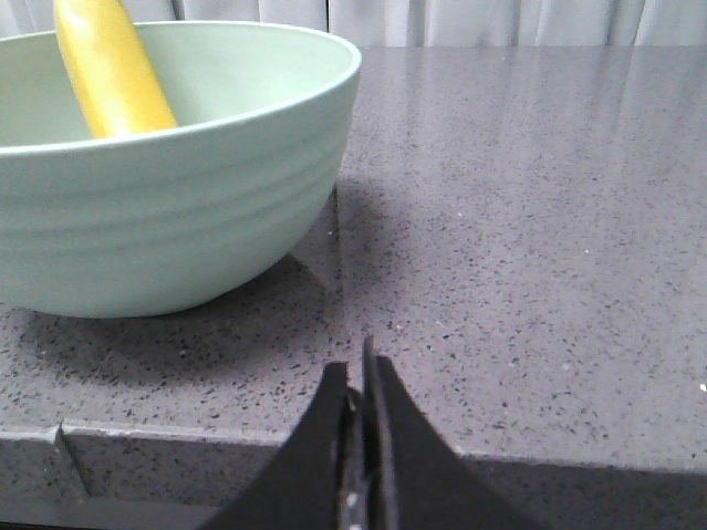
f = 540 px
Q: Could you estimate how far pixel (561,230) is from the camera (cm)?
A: Approx. 29.4 centimetres
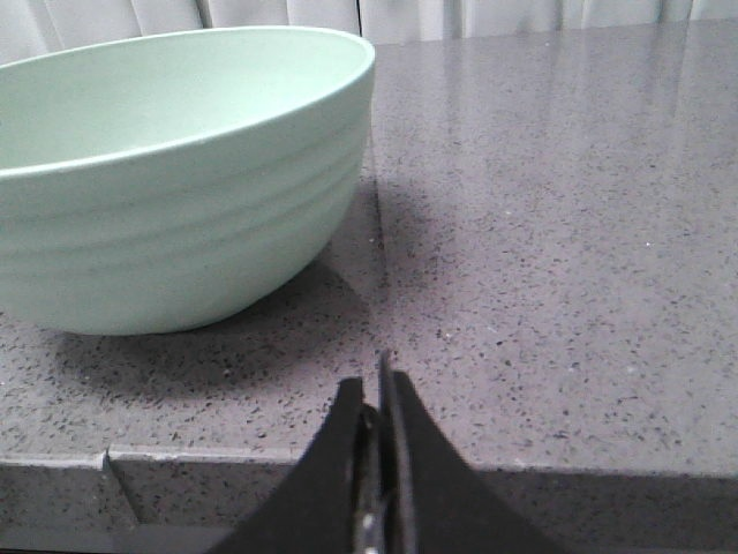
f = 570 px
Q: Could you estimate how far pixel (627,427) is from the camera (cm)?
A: Approx. 17.8 centimetres
